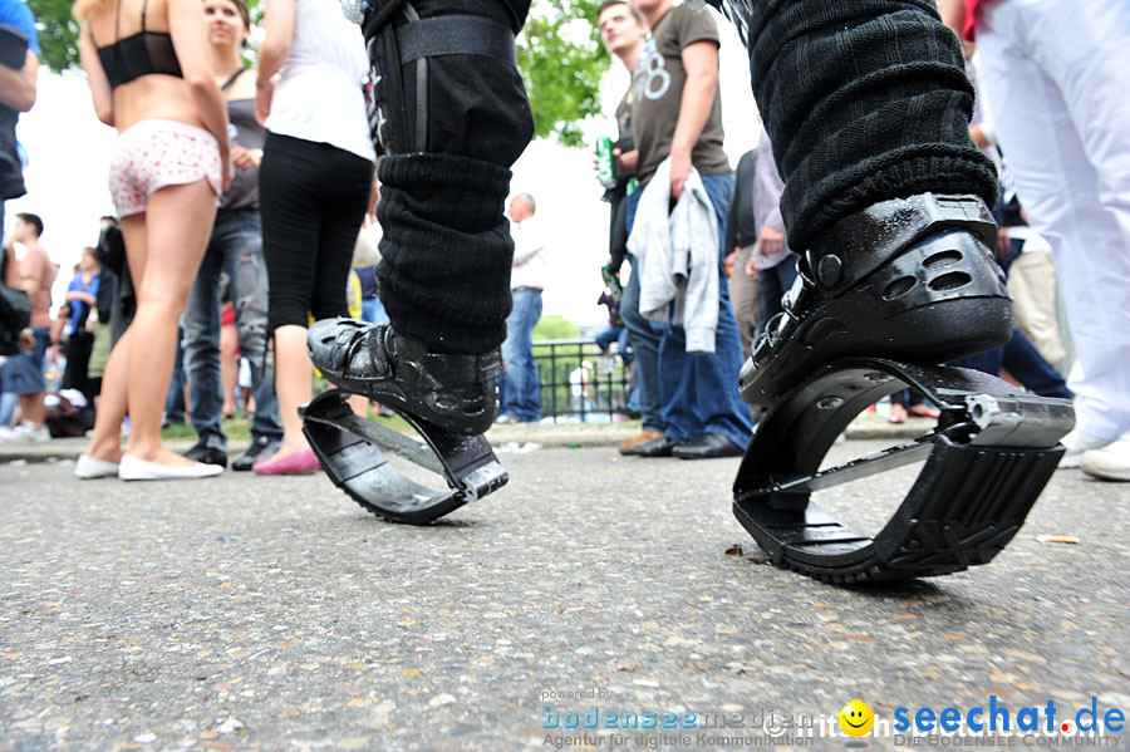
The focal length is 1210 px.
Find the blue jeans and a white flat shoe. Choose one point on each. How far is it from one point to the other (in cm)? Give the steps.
Blue jeans: pixel (703, 374), depth ≈ 336.1 cm
White flat shoe: pixel (163, 470), depth ≈ 293.9 cm
Offset across the image ≈ 137.5 cm
Depth offset = 336.1 - 293.9 = 42.2 cm
Straight-line distance = sqrt(offset across the image^2 + depth offset^2) = sqrt(137.5^2 + 42.2^2) = 143.8 cm
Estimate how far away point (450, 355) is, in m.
1.816
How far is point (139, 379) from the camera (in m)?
2.914
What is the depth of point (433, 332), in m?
1.792
